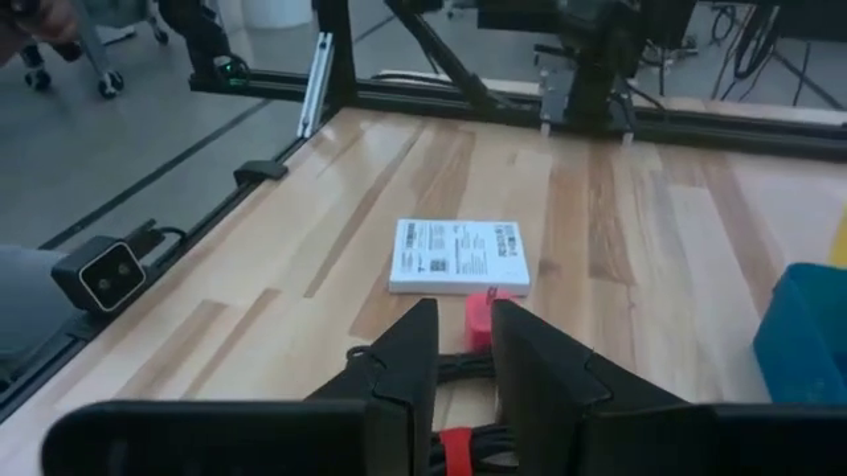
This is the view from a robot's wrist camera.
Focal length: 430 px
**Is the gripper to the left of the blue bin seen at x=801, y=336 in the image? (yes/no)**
yes

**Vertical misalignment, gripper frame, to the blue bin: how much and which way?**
Nudge it 88 millimetres down.

